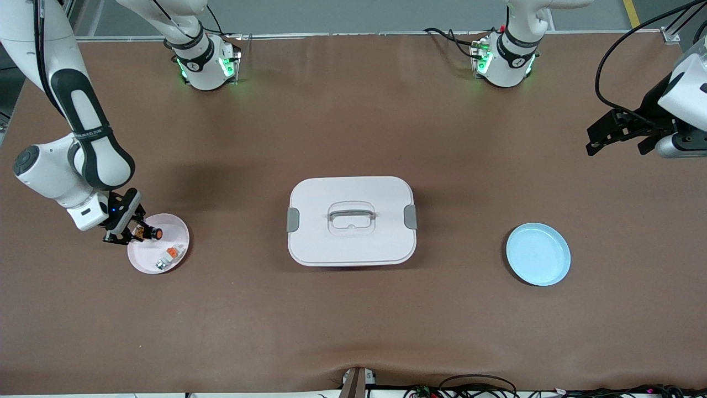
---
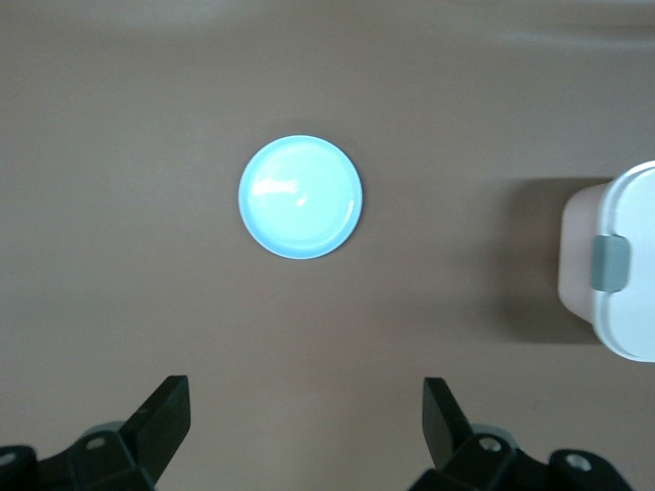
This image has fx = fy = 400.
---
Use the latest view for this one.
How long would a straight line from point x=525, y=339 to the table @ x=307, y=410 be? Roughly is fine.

37 cm.

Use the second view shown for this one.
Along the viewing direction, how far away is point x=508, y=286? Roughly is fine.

62 cm.

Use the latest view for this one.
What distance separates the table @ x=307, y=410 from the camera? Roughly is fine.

65 cm.

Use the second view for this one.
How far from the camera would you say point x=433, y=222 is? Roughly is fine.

61 cm.

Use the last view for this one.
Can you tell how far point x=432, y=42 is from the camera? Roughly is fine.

59 cm.

